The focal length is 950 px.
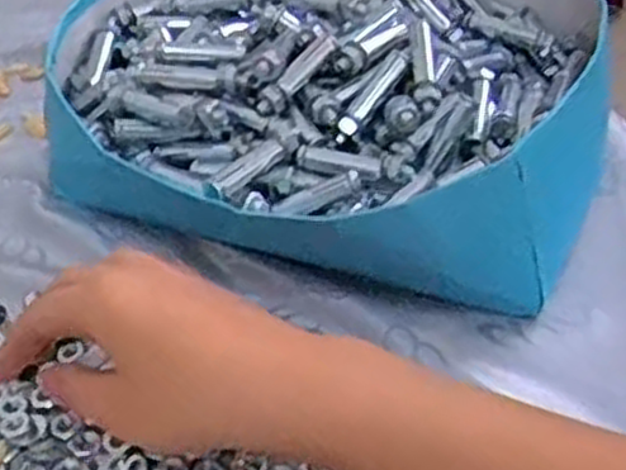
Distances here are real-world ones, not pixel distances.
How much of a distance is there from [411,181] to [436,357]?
82 mm

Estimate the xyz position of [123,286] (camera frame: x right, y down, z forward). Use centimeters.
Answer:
(-7.0, 1.9, 35.9)

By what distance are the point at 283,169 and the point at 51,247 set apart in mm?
152

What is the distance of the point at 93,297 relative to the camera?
0.358 metres

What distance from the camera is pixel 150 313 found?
0.349 m

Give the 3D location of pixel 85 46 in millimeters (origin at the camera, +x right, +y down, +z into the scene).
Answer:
(-125, -105, 531)

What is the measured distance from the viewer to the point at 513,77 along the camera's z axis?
0.499m

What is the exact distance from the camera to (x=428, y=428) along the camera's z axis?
0.323m

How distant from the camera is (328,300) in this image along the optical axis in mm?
461

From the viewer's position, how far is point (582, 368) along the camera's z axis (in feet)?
1.412

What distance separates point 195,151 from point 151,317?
0.128m

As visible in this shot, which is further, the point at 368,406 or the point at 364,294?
the point at 364,294

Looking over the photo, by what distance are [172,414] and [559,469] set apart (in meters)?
0.136

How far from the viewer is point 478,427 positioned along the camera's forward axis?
32.8 centimetres

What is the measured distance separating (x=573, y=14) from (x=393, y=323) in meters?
0.238

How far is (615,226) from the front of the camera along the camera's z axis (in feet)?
1.634

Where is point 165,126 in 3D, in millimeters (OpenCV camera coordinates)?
(-71, -53, 461)

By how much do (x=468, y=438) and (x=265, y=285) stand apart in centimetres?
17.7

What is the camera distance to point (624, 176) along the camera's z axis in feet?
1.726
